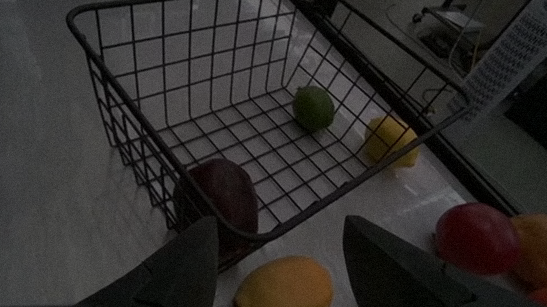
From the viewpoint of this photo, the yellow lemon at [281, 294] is 26 cm away.
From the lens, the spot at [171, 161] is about 21 cm away.
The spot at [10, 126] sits 33 cm from the camera.
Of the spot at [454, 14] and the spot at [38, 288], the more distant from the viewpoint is the spot at [454, 14].
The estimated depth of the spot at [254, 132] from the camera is 42 cm.
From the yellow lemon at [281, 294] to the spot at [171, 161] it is 12 cm.
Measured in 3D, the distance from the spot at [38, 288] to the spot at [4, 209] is 8 cm.
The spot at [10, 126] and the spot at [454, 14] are 383 cm apart.
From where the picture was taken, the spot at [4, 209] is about 28 cm away.
